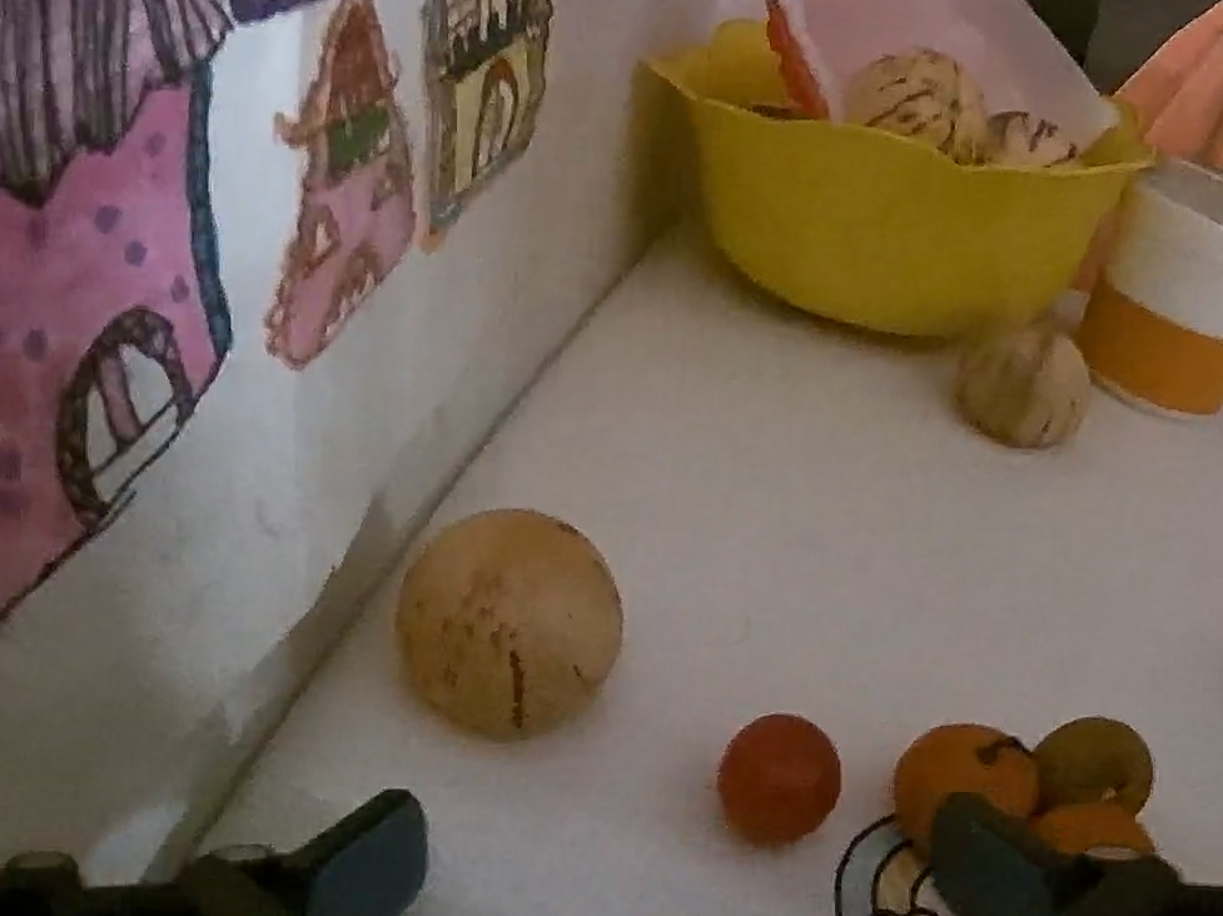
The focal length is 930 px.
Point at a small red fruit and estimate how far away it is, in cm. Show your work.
Location: (780, 778)
Endpoints: (727, 830), (825, 733)
Span in the image = √((825 − 727)² + (830 − 733)²) = 138 px
Actual span ≈ 2.6 cm
Distance from the camera = focal length × actual span ÷ span in the image = 930 × 2.6 ÷ 138 = 17.5 cm
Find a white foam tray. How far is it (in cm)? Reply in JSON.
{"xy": [921, 25], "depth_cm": 31.9}
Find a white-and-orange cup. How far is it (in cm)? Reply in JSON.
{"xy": [1184, 300], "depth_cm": 32.8}
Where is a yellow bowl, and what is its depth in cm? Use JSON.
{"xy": [909, 238], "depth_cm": 30.5}
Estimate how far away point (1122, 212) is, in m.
0.342
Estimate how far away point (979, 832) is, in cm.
13.5
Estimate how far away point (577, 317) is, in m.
0.331
